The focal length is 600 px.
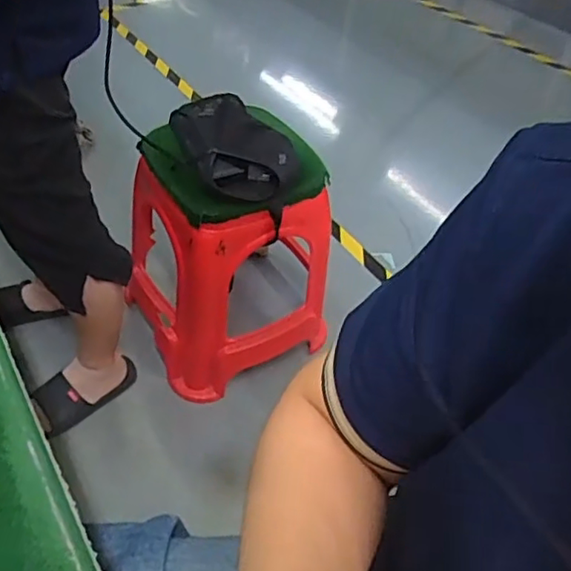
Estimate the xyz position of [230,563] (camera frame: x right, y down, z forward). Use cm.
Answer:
(-4.8, 23.0, 52.8)

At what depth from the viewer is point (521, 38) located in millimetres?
2034

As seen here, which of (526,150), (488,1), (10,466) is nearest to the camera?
(526,150)

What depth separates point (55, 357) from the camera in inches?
46.13

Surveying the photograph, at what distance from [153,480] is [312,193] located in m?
0.574

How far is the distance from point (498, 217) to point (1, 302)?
1231 millimetres

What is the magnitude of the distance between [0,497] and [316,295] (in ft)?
2.993

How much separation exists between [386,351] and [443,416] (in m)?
0.050

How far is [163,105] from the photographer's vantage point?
1.932 metres

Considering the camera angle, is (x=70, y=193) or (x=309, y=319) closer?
(x=70, y=193)

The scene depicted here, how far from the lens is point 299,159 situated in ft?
3.117

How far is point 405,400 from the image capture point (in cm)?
31.0

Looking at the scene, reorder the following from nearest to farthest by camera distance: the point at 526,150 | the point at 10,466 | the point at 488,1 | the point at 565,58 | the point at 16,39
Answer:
the point at 526,150, the point at 10,466, the point at 16,39, the point at 565,58, the point at 488,1

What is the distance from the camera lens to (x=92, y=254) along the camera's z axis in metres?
0.899

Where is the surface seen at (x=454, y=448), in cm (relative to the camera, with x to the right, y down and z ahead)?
(7.1, 6.8, 27.4)

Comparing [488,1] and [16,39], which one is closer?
[16,39]

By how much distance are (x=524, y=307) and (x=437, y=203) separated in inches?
96.97

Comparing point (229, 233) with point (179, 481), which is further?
point (179, 481)

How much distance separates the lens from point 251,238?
0.964m

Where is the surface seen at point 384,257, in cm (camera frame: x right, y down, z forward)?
(23.7, -7.2, 148.6)

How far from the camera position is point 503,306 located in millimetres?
235

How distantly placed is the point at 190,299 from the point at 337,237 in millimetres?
549

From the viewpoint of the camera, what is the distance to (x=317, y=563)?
29.1 cm
